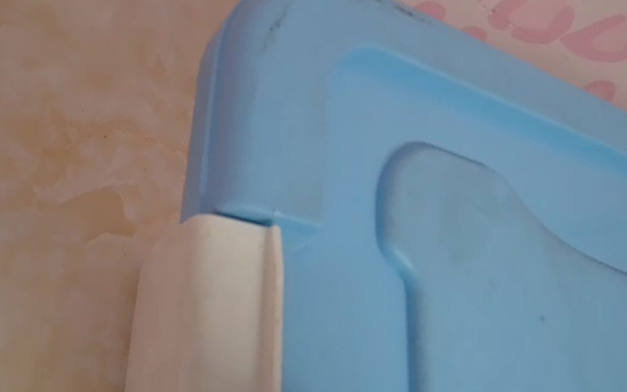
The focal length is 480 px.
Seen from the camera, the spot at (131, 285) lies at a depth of 25.2 centimeters.
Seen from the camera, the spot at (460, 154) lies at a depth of 15.1 centimeters.
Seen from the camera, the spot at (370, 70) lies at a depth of 13.9 centimeters.
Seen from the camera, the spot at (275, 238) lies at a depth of 9.9 centimeters.
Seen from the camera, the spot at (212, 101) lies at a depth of 11.1 centimeters.
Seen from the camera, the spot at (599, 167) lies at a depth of 19.1 centimeters.
